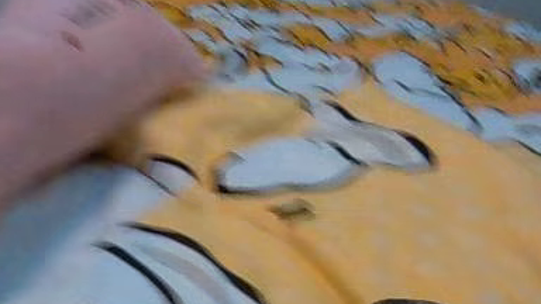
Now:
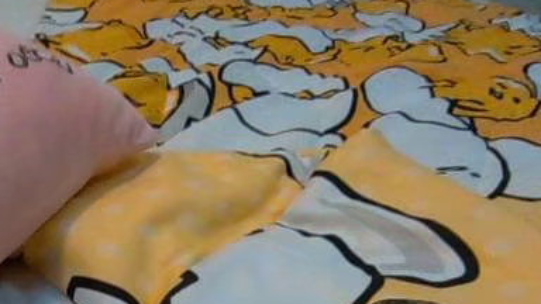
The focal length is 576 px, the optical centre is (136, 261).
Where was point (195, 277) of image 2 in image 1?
[235, 156]
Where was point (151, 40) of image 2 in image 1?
[193, 19]
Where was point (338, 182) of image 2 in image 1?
[342, 110]
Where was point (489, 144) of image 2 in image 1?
[465, 108]
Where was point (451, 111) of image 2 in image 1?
[439, 85]
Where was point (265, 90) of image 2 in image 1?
[288, 61]
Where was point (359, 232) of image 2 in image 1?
[354, 141]
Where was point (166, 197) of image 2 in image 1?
[216, 113]
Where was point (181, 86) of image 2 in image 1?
[218, 52]
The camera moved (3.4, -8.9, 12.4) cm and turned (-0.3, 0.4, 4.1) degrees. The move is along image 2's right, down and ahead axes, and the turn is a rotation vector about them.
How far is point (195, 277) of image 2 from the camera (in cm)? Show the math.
Match in image 1: (235, 156)
Lens distortion: small
Without the rotation = (235, 156) rotated by (0.3, -0.4, -4.1) degrees = (223, 146)
Disparity in y = 146 - 277 = -131 px
Pixels from centre = 146 - 261 = -115 px
Depth = (focal length · move down - pixels from centre · move ahead) / disparity = (576 · (-8.9) - (-115) · 12.4) / (-131) = (-5126.4 - (-1426)) / (-131) = -3700.4 / (-131) = 28.2 cm
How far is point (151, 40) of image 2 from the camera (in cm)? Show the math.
Match in image 1: (193, 19)
Lens distortion: small
Without the rotation = (193, 19) rotated by (0.3, -0.4, -4.1) degrees = (171, 12)
Disparity in y = 12 - 40 = -28 px
Pixels from centre = 12 - 261 = -249 px
Depth = (focal length · move down - pixels from centre · move ahead) / disparity = (576 · (-8.9) - (-249) · 12.4) / (-28) = (-5126.4 - (-3087.6)) / (-28) = -2038.8 / (-28) = 72.8 cm
